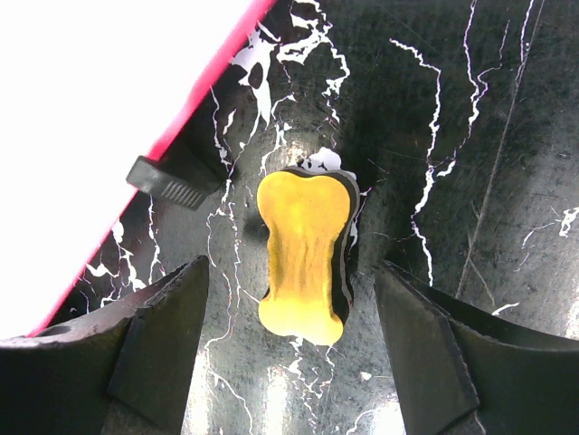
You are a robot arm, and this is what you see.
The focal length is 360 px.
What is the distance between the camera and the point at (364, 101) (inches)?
approximately 5.3in
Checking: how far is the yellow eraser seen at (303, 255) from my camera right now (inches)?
approximately 5.5in
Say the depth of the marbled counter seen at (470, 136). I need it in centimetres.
approximately 12.6cm
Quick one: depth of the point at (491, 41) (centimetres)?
approximately 11.6cm
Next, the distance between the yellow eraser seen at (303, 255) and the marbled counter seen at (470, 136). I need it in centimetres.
approximately 7.5cm
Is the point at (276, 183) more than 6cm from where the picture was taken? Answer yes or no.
yes
